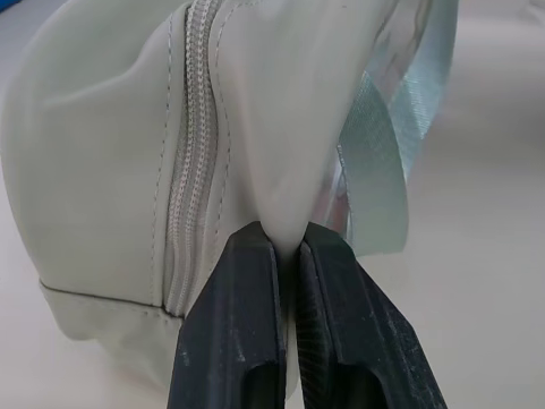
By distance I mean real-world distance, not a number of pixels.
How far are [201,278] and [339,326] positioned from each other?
52 mm

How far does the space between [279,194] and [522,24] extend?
16.08 inches

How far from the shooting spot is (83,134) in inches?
4.27

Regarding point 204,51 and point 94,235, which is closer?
point 204,51

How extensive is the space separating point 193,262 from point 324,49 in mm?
58

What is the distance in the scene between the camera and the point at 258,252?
0.078 meters

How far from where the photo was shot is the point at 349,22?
0.099m

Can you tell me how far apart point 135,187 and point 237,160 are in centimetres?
3.0

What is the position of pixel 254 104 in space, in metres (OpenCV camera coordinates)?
(-0.004, -0.020, 0.092)

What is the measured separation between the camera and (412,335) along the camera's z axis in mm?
67

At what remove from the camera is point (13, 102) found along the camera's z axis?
110 millimetres

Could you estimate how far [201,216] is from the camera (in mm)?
105

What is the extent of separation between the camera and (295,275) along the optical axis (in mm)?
84

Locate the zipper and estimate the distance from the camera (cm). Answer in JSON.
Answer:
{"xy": [187, 146], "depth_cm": 10.2}

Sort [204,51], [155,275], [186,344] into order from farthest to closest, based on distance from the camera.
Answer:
[155,275]
[204,51]
[186,344]

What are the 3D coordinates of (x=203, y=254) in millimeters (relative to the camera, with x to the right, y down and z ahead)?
(-17, 12, 108)

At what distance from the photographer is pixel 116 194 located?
111 millimetres

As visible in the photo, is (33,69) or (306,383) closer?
(306,383)
